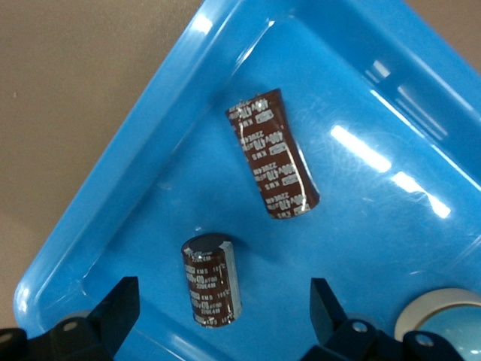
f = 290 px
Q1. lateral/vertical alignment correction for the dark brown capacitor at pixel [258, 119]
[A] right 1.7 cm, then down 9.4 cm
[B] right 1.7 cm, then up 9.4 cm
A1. [B]

